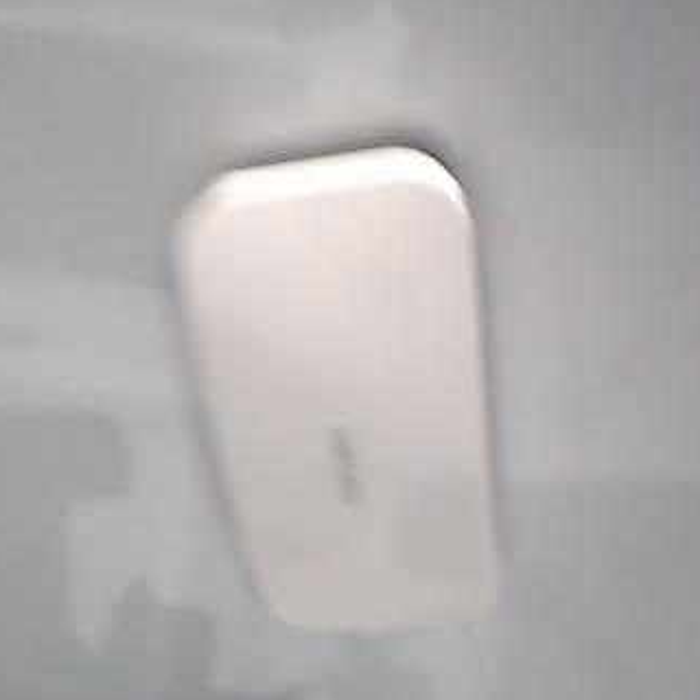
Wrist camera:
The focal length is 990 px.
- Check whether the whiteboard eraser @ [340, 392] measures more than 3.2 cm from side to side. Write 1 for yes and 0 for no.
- 1
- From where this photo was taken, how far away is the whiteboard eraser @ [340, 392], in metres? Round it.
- About 0.23 m.
